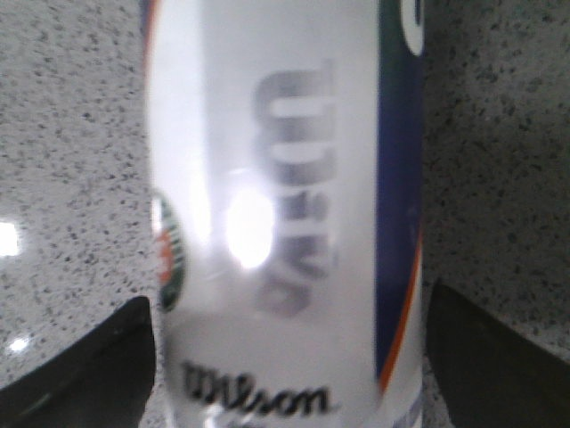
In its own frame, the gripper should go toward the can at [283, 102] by 0.2 centimetres left and 6.1 centimetres up.
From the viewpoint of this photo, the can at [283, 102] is 7.3 centimetres away.
